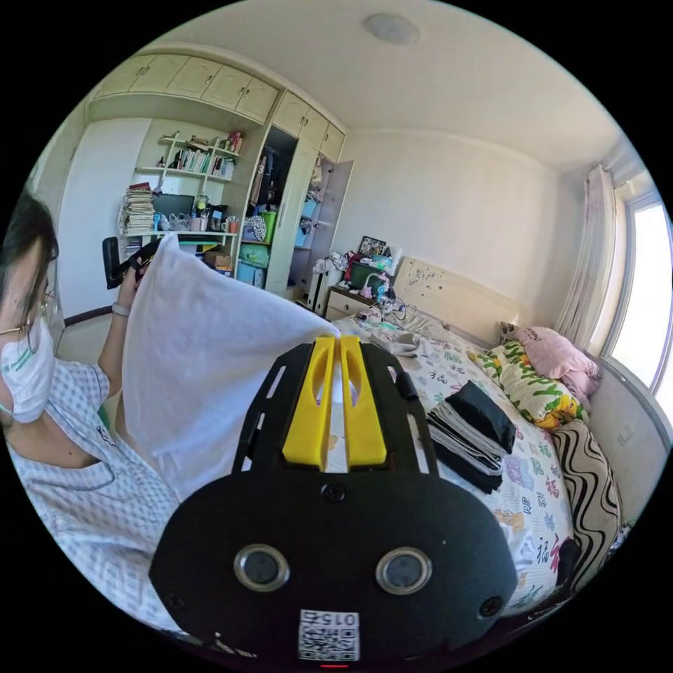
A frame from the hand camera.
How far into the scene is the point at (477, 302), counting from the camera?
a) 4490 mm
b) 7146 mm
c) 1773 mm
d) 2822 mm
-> c
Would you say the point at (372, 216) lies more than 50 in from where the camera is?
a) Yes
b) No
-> a
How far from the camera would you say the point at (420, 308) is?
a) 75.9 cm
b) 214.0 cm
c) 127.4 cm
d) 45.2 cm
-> b
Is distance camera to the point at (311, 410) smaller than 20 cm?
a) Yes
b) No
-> a
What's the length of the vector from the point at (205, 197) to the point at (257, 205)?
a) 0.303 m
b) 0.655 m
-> b
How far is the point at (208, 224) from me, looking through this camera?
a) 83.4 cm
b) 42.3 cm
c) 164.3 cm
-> c
